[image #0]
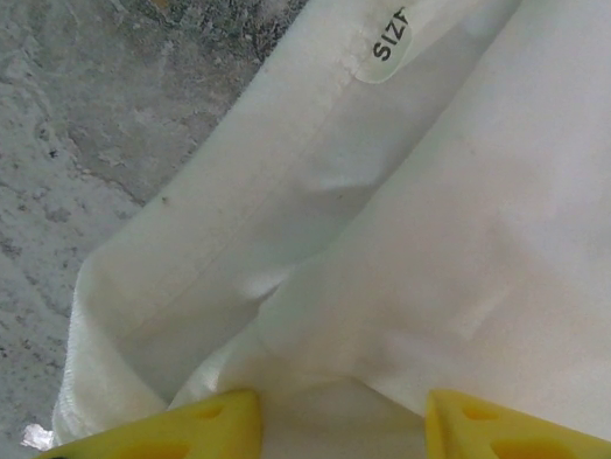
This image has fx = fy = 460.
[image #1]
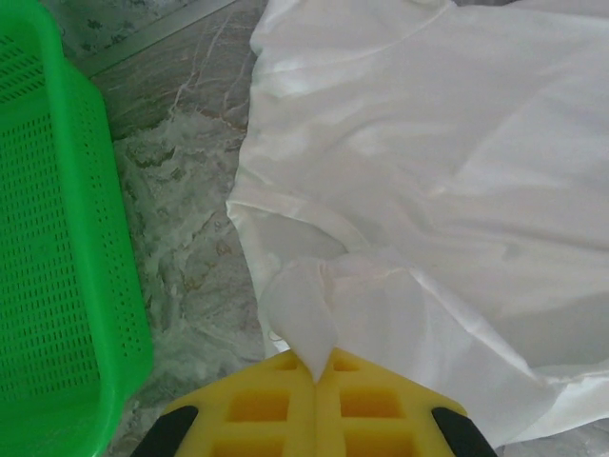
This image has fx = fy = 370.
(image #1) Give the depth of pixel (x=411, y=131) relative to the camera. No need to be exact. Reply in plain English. Measured from the camera, pixel (x=411, y=131) is 0.31 m away.
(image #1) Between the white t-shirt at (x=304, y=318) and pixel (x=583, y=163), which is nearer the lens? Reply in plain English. Comparing how far pixel (x=583, y=163) and the white t-shirt at (x=304, y=318) are from the camera, the nearer is the white t-shirt at (x=304, y=318).
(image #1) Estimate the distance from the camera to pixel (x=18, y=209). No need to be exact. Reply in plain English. From the look of it, pixel (x=18, y=209) is 0.38 m from the camera.
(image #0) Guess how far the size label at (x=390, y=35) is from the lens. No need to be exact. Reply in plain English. The distance from the camera to the size label at (x=390, y=35) is 0.09 m.
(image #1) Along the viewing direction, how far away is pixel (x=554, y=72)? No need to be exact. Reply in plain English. The range from the camera to pixel (x=554, y=72) is 0.29 m.
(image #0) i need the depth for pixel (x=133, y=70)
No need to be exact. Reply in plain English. In camera coordinates, pixel (x=133, y=70) has a depth of 0.09 m.
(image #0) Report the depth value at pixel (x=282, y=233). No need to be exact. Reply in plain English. The distance between the lens and pixel (x=282, y=233) is 0.09 m.
